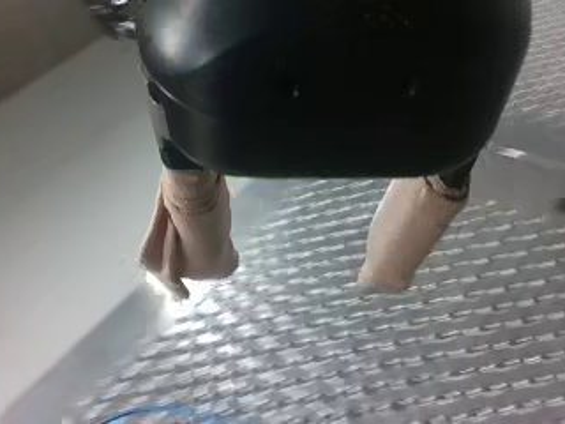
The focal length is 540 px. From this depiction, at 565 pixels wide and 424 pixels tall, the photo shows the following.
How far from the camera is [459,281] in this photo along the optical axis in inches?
15.29

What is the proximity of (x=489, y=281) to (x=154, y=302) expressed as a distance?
0.257 meters

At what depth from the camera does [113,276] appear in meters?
0.463

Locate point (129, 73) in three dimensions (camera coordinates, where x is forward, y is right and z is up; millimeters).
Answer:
(749, -212, 192)

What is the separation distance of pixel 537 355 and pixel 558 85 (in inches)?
12.25

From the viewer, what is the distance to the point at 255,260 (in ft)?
1.452

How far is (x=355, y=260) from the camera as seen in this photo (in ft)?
1.382

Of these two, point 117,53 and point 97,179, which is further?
point 117,53

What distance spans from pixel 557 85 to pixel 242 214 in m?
0.333

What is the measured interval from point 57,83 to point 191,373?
56.0cm

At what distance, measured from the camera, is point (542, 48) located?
1.929ft

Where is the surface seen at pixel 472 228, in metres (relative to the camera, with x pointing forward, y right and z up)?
(0.422, 0.148, -0.013)

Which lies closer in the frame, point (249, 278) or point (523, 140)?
point (249, 278)

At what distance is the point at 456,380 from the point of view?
335 mm

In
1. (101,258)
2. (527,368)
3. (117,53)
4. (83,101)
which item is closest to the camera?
(527,368)

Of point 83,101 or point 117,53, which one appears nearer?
point 83,101

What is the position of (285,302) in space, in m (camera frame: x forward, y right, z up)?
(0.404, 0.002, -0.069)

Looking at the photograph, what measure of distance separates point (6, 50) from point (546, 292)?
0.791m

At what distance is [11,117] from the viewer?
0.725 meters

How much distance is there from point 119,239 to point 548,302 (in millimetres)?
359

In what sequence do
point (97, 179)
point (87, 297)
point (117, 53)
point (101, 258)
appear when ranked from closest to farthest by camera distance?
1. point (87, 297)
2. point (101, 258)
3. point (97, 179)
4. point (117, 53)

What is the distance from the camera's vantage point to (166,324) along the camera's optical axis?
1.353 feet

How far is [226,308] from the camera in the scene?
412 mm
